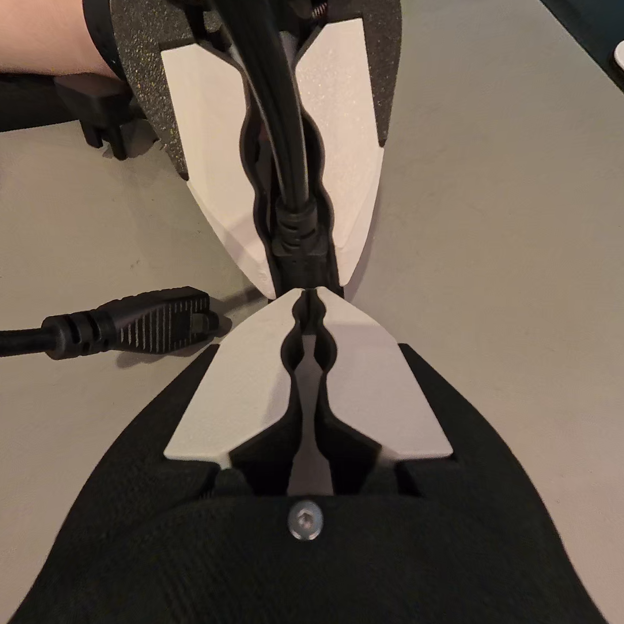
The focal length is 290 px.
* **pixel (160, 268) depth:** 18.2 cm
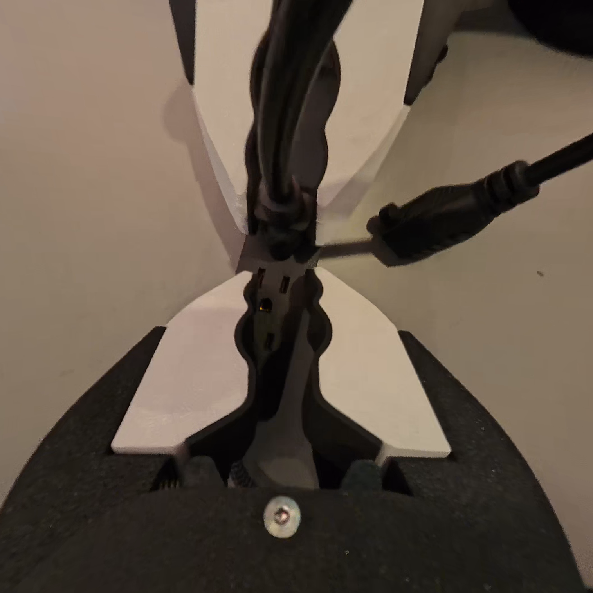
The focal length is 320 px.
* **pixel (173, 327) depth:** 9.2 cm
